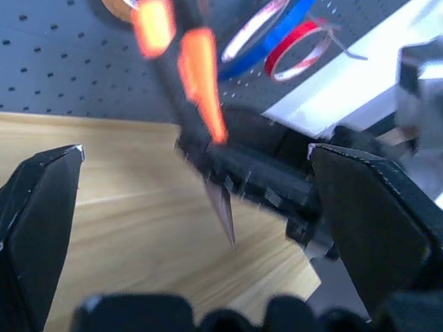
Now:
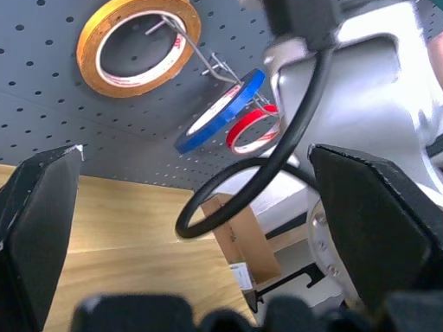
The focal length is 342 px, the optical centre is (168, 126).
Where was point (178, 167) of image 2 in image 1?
hidden
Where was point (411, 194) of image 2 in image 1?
on the gripper
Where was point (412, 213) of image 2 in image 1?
on the gripper
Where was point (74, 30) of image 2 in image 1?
out of view
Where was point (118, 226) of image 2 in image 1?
[157, 169]
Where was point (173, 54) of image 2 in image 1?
out of view
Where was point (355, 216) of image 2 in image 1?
on the gripper
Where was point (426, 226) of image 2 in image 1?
on the gripper
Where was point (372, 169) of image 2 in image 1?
on the gripper
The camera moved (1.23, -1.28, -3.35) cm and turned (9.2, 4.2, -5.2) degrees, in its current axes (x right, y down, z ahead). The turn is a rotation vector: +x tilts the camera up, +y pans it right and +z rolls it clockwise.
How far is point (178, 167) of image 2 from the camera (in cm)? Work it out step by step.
Match in image 1: hidden, so can't triangulate
Depth by eye ≈ 51.5 cm
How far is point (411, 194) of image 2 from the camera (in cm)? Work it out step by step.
Match in image 1: it moves with the camera, so can't triangulate
Depth by eye ≈ 6.9 cm
